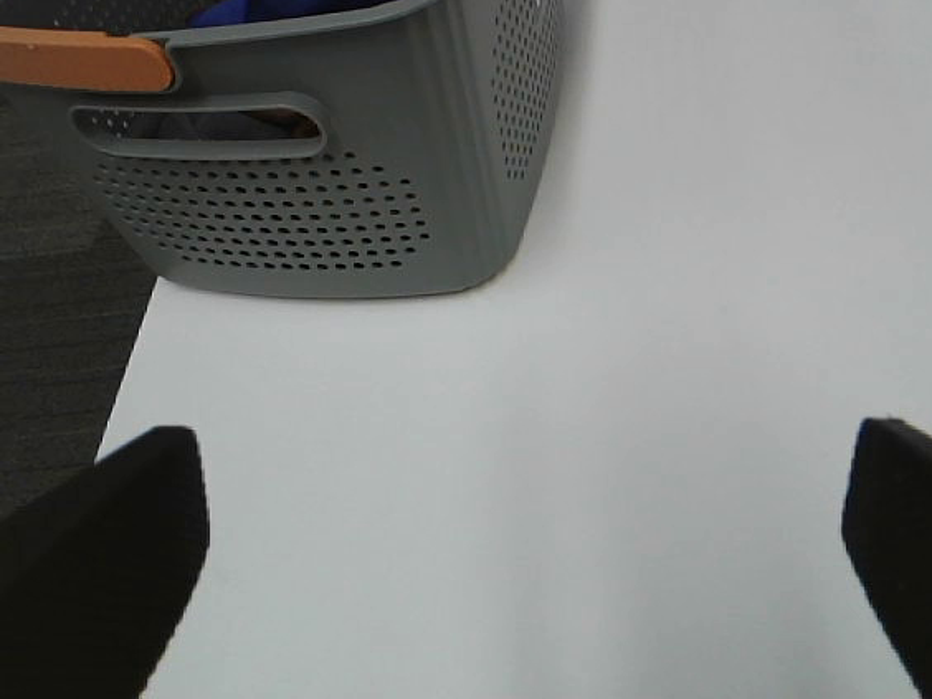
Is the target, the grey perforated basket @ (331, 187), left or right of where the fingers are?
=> To bring the tool in line with the grey perforated basket @ (331, 187), nudge it left.
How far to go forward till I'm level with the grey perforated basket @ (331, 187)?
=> The forward distance from the fingertips along the gripper's pointing direction to the grey perforated basket @ (331, 187) is 28.0 cm.
